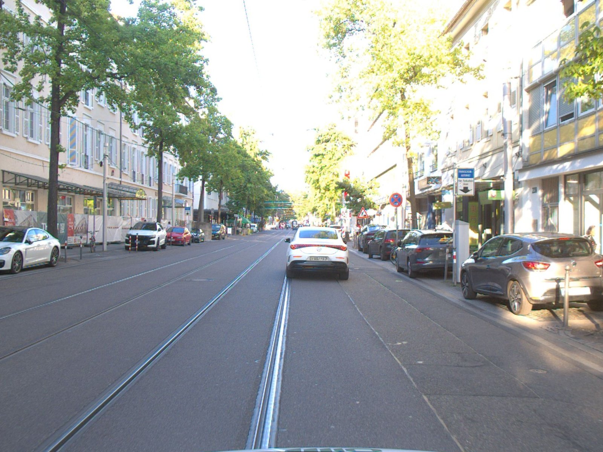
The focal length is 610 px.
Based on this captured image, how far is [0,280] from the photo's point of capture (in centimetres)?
1794

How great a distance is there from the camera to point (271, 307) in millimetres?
11316

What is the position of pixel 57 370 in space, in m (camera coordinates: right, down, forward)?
(-2.62, 1.47, 6.53)

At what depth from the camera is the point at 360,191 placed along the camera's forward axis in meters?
43.6

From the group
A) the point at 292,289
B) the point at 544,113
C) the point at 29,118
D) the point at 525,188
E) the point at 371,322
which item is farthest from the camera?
the point at 29,118

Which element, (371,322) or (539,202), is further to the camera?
(539,202)

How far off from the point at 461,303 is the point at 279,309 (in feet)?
13.6

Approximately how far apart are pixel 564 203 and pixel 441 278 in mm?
5400

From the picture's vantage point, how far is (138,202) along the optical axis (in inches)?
2137

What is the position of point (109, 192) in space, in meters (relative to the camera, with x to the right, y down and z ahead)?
(-13.18, -2.20, 41.73)

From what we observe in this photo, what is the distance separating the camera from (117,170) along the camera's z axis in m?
48.1

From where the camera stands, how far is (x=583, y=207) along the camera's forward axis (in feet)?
66.1

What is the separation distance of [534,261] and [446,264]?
23.8ft

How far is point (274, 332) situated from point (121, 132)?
43.5 metres

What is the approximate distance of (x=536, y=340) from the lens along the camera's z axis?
28.1ft

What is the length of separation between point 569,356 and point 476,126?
77.2ft

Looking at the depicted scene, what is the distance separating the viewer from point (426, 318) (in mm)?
10314

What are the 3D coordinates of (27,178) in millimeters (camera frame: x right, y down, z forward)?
(-13265, -2191, 29468)

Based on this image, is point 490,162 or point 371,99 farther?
point 490,162

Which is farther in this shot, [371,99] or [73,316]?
[371,99]

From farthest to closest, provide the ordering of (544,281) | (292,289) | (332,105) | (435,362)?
(332,105) > (292,289) > (544,281) > (435,362)

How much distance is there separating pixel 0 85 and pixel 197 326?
81.4 feet

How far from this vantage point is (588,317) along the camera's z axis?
10.3m
